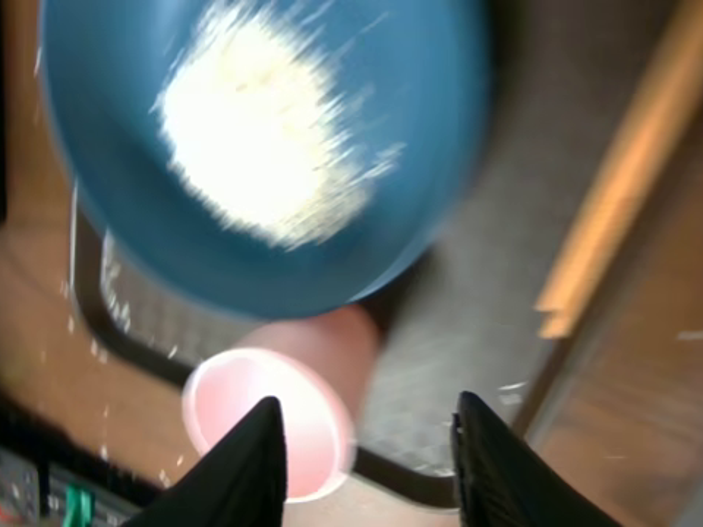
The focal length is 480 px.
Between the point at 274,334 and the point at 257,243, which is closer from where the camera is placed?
the point at 274,334

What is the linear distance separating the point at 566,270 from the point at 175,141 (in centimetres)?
21.7

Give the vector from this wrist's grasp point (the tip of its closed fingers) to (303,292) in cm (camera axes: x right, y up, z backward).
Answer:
(-2.6, 2.0, -15.5)

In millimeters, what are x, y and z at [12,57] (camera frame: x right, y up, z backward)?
(-206, 125, -289)

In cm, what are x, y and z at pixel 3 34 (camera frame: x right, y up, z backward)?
(-20.8, 13.7, -28.5)

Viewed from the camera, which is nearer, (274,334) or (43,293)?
(274,334)

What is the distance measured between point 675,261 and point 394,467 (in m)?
0.196

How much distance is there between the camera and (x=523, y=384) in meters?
0.251

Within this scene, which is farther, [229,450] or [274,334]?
[274,334]

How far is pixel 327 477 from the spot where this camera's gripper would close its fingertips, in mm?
116

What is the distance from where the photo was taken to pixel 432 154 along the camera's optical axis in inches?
8.24

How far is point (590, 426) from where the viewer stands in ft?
0.810

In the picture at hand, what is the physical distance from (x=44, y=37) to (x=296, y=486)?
0.232 meters

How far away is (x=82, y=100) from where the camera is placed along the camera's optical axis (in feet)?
0.794

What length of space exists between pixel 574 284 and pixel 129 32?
0.253 metres

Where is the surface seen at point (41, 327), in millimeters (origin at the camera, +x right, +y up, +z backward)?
(-232, -48, -359)

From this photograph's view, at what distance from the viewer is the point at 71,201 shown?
31.1 cm

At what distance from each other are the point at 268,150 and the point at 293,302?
80 mm

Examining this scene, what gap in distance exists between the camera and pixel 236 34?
0.772 ft

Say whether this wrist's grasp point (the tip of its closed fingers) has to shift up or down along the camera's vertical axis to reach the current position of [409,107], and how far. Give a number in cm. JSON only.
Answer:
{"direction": "up", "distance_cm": 10.6}

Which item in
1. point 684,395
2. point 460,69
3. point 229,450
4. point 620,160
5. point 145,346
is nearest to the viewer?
point 229,450

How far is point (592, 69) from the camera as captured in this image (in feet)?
0.642

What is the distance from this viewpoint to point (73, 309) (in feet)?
1.117

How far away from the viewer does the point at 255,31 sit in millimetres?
232

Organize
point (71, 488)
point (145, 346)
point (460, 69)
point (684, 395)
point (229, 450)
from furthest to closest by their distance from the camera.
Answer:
1. point (71, 488)
2. point (145, 346)
3. point (684, 395)
4. point (460, 69)
5. point (229, 450)

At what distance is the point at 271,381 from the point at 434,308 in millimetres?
92

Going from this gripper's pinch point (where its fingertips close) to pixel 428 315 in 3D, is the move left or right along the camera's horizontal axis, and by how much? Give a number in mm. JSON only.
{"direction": "right", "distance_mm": 40}
